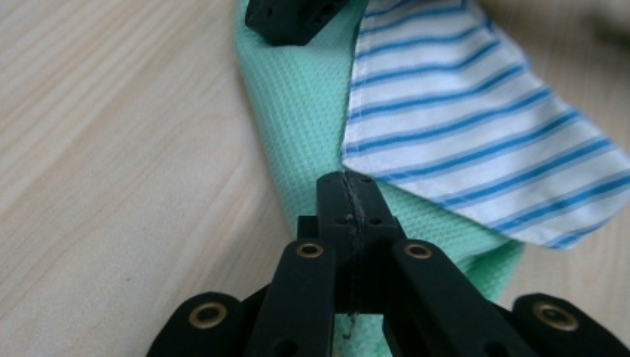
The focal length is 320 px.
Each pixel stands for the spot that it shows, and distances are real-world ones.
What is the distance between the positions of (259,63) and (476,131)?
103 millimetres

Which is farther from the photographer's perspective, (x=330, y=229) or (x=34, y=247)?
(x=34, y=247)

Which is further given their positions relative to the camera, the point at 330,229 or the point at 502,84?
the point at 502,84

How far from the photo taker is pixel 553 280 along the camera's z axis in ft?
0.460

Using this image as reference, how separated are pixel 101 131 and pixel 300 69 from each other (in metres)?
0.085

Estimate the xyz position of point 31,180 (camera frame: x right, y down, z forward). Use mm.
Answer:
(-105, 1, 119)

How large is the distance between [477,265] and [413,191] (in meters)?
0.039

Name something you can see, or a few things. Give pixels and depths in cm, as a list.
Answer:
- blue-striped white cloth (476,134): 14.9 cm
- mint-green cloth (297,127): 11.3 cm

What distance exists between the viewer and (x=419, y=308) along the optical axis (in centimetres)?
5.7

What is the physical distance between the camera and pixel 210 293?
61mm

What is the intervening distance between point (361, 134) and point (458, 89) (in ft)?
0.242

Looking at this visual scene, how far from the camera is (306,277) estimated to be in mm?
63

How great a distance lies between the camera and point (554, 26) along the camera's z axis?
20.4 centimetres

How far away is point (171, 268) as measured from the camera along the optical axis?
0.116 m

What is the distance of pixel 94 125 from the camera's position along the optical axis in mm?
130

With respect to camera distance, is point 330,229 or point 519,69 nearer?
point 330,229

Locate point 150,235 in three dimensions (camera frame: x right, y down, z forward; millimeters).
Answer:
(-61, 21, 119)

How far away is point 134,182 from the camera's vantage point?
12.5cm
